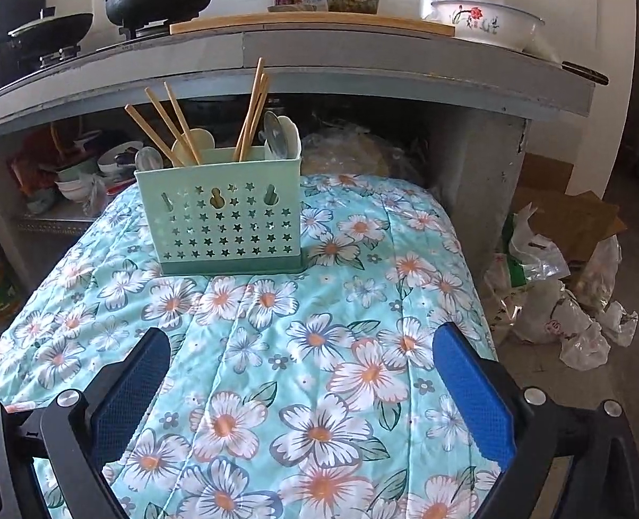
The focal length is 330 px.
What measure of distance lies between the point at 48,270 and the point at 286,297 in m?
1.181

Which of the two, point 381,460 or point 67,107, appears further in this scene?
point 67,107

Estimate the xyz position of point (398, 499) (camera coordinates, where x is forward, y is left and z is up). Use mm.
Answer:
(194, -63, -182)

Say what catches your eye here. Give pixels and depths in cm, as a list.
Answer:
- quilt (276, 392): 27.4 cm
- flowered basin (483, 18): 37.0 cm

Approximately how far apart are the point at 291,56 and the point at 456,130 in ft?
1.137

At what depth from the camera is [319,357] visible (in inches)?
11.89

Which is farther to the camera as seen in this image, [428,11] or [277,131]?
[428,11]

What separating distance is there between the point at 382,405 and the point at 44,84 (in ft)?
2.570

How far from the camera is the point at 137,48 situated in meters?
0.390

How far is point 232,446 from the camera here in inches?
9.13

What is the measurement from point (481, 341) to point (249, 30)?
0.507m

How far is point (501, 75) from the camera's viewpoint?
1.291 ft

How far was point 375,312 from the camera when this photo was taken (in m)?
0.344

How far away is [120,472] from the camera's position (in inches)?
7.51

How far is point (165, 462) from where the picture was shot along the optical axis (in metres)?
0.210

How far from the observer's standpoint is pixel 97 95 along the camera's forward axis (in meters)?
0.450

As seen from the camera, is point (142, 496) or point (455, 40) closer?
point (142, 496)

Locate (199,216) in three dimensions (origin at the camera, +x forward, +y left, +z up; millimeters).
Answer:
(351, 135, 48)
